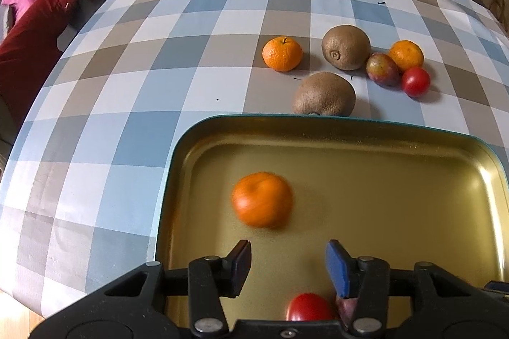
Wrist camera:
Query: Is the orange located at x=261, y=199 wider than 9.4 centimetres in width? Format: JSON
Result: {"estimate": false}
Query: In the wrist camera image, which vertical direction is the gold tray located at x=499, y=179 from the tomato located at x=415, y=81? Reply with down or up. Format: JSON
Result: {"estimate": "down"}
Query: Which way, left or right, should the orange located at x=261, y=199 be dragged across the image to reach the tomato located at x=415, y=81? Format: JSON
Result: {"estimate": "right"}
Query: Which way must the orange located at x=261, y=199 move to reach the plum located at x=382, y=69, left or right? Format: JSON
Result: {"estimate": "right"}
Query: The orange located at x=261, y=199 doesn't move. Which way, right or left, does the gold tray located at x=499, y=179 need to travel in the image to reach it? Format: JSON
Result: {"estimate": "left"}
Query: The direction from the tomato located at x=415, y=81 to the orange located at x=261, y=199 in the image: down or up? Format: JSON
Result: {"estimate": "down"}
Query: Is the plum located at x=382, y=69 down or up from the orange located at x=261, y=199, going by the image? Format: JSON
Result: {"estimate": "up"}
